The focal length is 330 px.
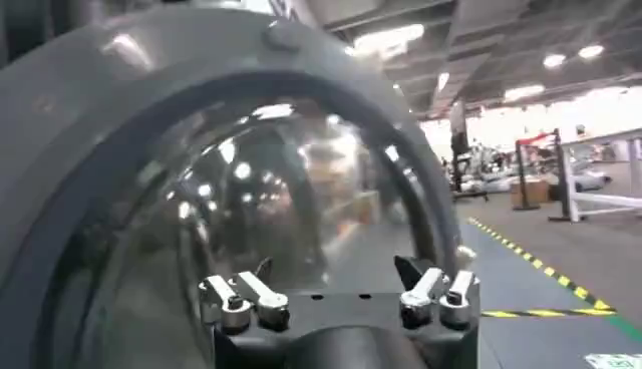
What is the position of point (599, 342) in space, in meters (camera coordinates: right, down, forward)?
(0.936, 0.518, 1.111)

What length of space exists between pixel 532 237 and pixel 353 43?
210.35 inches

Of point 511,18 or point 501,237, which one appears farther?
point 511,18

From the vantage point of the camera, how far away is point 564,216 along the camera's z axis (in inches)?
137.53

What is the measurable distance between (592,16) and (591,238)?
671.2cm

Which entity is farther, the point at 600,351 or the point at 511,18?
the point at 511,18

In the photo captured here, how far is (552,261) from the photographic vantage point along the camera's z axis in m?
2.048

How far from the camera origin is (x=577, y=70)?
25.102 feet

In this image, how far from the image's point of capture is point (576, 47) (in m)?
7.761

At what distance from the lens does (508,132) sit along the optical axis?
7.736 m

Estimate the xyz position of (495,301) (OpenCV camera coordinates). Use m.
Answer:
(0.828, 0.538, 1.574)

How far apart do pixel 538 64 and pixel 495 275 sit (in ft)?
26.320

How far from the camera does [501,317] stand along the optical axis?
4.581 ft

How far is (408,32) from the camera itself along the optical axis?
625.1 centimetres

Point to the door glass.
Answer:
(250, 202)

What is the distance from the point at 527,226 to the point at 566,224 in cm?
32.2

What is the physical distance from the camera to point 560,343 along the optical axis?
1132 millimetres

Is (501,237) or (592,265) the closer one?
(592,265)
